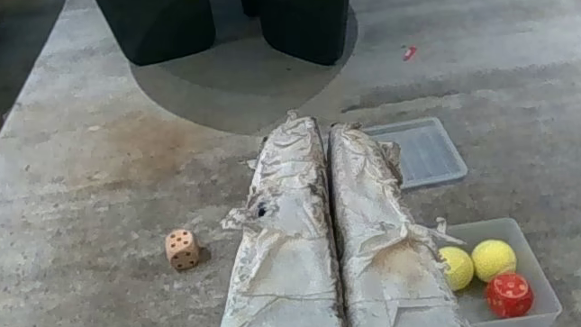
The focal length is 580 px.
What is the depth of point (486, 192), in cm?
103.8
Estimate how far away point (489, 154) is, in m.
1.11
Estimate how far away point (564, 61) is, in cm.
132.2
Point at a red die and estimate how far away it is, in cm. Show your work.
Pixel: (509, 290)
Endpoints: (486, 295), (532, 295)
Apparent size = 532 - 486 = 46 px
Real size: about 6.2 cm
Distance = focal length * real size / apparent size = 580 * 6.2 / 46 = 78.2 cm
